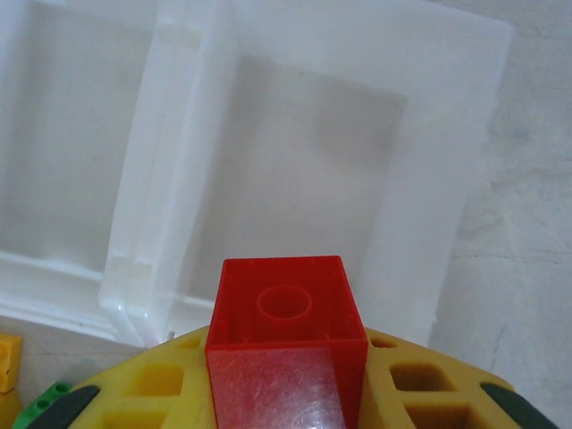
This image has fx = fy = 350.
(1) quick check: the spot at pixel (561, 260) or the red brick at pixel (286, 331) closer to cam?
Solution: the red brick at pixel (286, 331)
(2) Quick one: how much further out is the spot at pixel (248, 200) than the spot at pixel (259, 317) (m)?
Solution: about 0.131 m
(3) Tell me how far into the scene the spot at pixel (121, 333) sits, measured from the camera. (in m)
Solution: about 0.170 m
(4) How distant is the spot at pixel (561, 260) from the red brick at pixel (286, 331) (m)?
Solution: about 0.224 m
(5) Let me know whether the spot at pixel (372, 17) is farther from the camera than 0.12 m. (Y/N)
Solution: Y
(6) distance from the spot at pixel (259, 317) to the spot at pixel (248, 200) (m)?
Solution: about 0.136 m
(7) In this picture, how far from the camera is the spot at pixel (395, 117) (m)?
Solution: about 0.209 m
